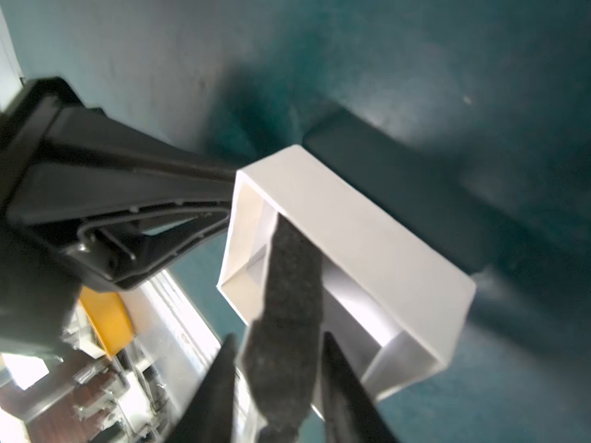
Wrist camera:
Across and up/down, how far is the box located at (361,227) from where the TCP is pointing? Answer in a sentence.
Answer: It needs 27 mm right and 41 mm up.
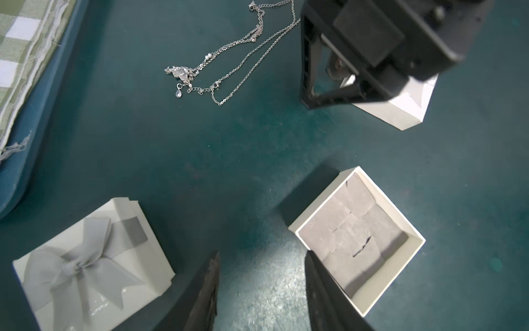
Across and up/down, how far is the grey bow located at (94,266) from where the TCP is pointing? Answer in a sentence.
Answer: It needs 111 mm left and 27 mm down.
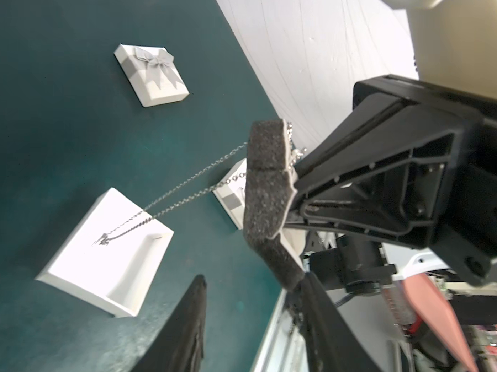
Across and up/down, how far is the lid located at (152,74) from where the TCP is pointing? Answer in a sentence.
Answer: It needs 133 mm left and 33 mm up.
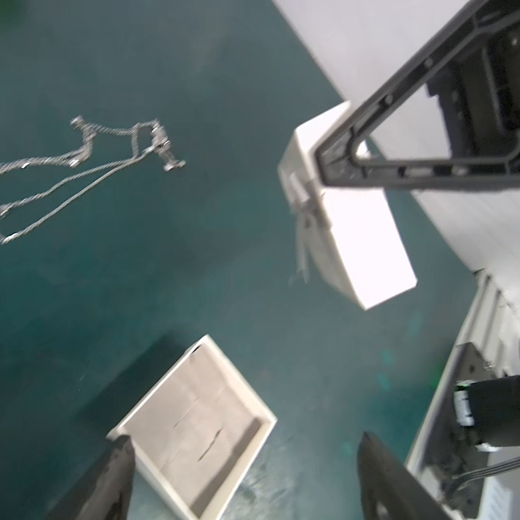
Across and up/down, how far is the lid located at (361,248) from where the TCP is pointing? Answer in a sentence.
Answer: It needs 47 mm right and 39 mm up.
